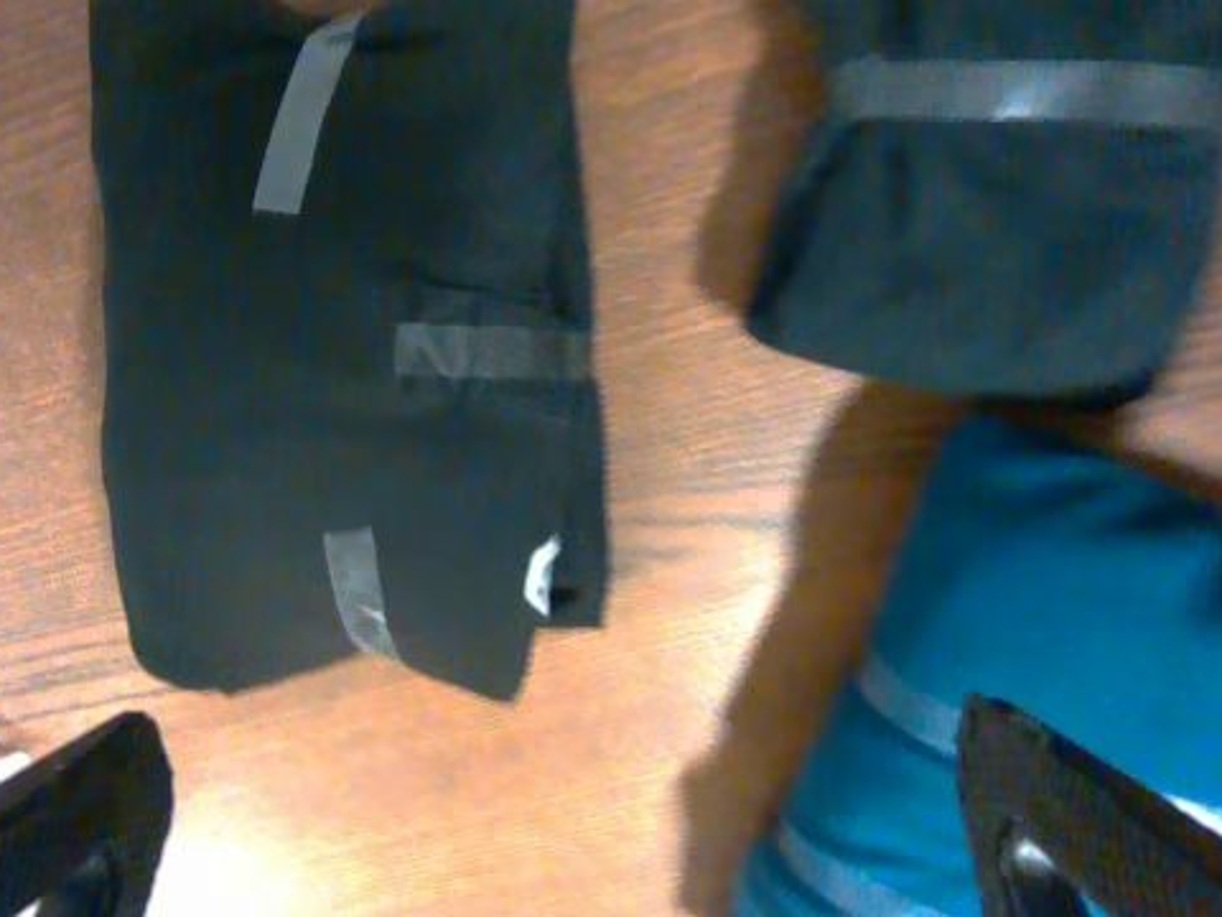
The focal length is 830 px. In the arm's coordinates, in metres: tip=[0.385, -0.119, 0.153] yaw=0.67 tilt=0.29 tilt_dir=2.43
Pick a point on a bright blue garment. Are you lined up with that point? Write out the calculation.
Bright blue garment: pixel (1067, 689)
Going straight down, the gripper lands at: (554, 522)
Offset right in the picture ≈ 0.126 m
Offset up in the picture ≈ -0.036 m
Picture right, in the arm's axes = (cos(yaw), sin(yaw)) = (cos(0.67), sin(0.67)) = (0.784, 0.621)
Picture up, in the arm's axes = (-sin(yaw), cos(yaw)) = (-0.621, 0.784)
Move = offset right × picture right + offset up × picture up = 0.126 × (0.784, 0.621) + (-0.036) × (-0.621, 0.784) = (0.121, 0.050) m
Goal = tip + move = (0.385, -0.119) + (0.121, 0.050) = (0.506, -0.069) m
Length of the move = √(0.121² + 0.050²) = 0.131 m
Lined up (within 0.02 m)? 0.131 ≥ 0.02, so no
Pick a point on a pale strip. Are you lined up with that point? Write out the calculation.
Pale strip: pixel (1024, 92)
Going straight down, the gripper lands at: (554, 522)
Offset right in the picture ≈ 0.111 m
Offset up in the picture ≈ 0.106 m
Picture right, in the arm's axes = (cos(yaw), sin(yaw)) = (cos(0.67), sin(0.67)) = (0.784, 0.621)
Picture up, in the arm's axes = (-sin(yaw), cos(yaw)) = (-0.621, 0.784)
Move = offset right × picture right + offset up × picture up = 0.111 × (0.784, 0.621) + 0.106 × (-0.621, 0.784) = (0.021, 0.152) m
Goal = tip + move = (0.385, -0.119) + (0.021, 0.152) = (0.406, 0.033) m
Length of the move = √(0.021² + 0.152²) = 0.153 m
Lined up (within 0.02 m)? 0.153 ≥ 0.02, so no
